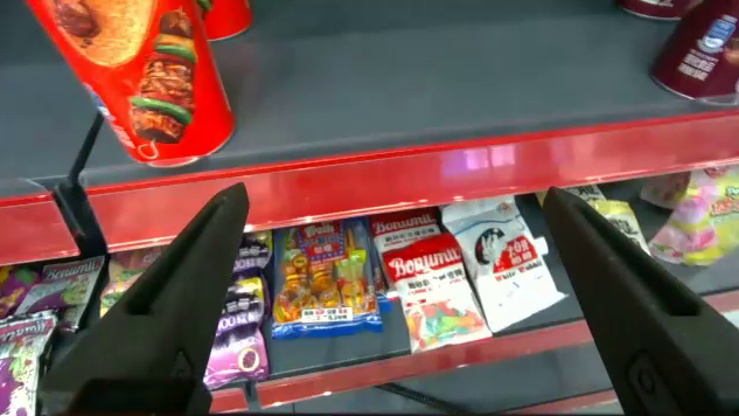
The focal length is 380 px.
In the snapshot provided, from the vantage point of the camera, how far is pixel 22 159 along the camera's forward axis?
0.23 m

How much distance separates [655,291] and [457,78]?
22.3cm

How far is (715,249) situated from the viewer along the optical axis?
2.073 ft

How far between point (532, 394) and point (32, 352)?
3.193 ft

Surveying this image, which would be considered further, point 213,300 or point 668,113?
point 668,113

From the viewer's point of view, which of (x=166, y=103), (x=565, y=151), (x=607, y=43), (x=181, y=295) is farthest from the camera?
(x=607, y=43)

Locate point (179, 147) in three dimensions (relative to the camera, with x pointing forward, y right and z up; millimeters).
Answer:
(210, -104, 33)

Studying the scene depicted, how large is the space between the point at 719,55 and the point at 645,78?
4.2cm

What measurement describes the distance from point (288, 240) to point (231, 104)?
1.289ft

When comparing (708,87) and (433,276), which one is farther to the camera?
(433,276)

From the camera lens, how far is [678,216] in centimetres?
60.6

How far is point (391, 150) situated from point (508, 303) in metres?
0.45

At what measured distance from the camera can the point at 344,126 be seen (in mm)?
240

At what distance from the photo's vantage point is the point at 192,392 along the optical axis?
0.06 meters

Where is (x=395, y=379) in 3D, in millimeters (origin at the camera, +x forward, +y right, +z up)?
(569, 38, -257)

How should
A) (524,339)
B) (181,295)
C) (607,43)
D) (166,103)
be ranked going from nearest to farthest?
(181,295) < (166,103) < (607,43) < (524,339)

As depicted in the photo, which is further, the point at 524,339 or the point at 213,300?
the point at 524,339

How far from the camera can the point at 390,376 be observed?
565mm

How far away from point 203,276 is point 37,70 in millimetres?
311

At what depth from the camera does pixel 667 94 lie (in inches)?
10.53

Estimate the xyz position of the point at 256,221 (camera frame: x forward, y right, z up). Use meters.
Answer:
(0.230, -0.068, -0.008)

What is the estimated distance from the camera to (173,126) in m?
0.20

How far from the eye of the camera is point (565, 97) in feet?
0.86
